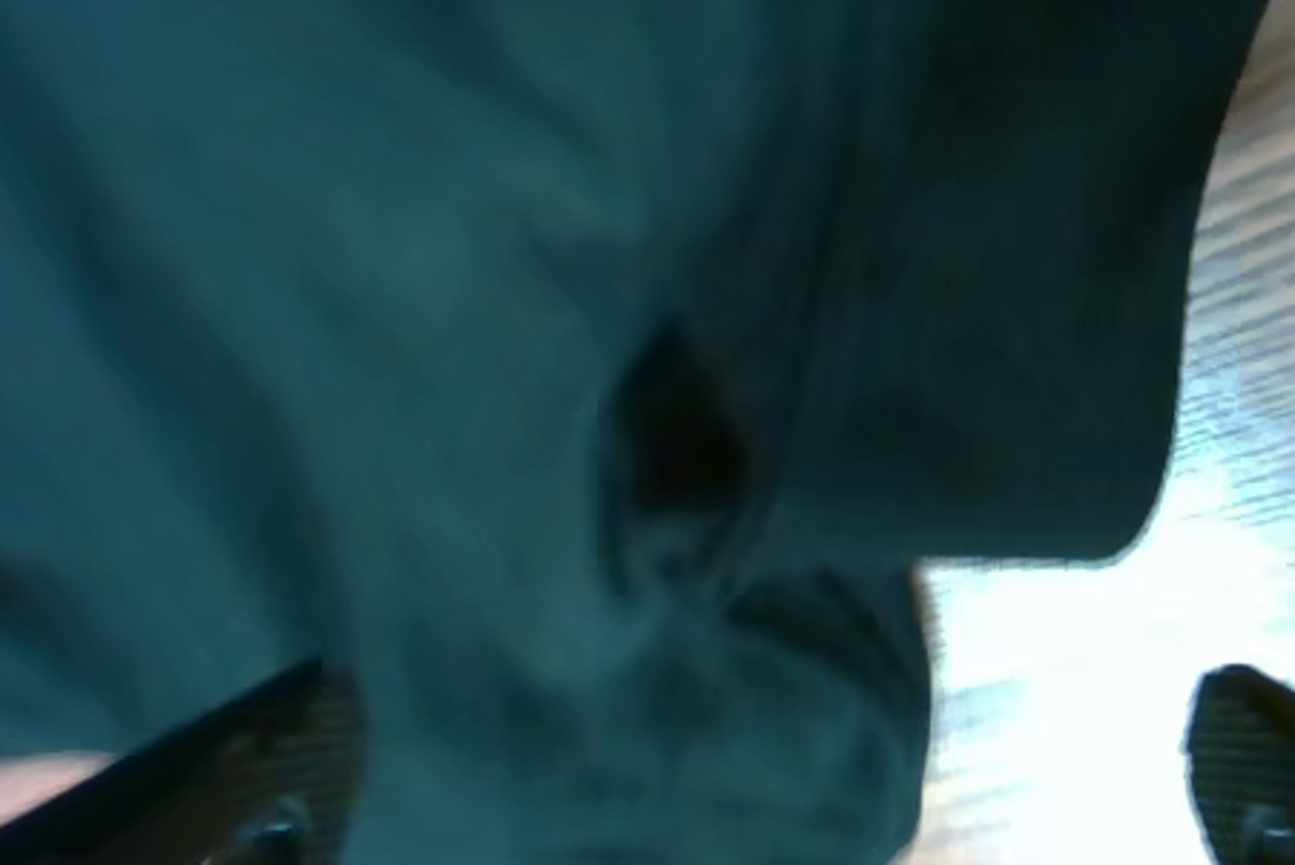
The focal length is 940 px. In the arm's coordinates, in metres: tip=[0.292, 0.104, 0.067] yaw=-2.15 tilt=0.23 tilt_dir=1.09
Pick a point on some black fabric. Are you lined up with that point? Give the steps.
Black fabric: at (529, 234)
Going straight down, the gripper lands at: (870, 402)
Gap right in the picture ≈ -0.059 m
Gap up in the picture ≈ 0.025 m
Picture right, in the arm's axes = (cos(yaw), sin(yaw)) = (cos(-2.15), sin(-2.15)) = (-0.547, -0.837)
Picture up, in the arm's axes = (-sin(yaw), cos(yaw)) = (0.837, -0.547)
Move = gap right · picture right + gap up · picture up = -0.059 · (-0.547, -0.837) + 0.025 · (0.837, -0.547) = (0.053, 0.036) m
Goal = tip + move = (0.292, 0.104) + (0.053, 0.036) = (0.345, 0.140) m
Length of the move = √(0.053² + 0.036²) = 0.064 m
Lined up (within 0.02 m)? 0.064 ≥ 0.02, so no
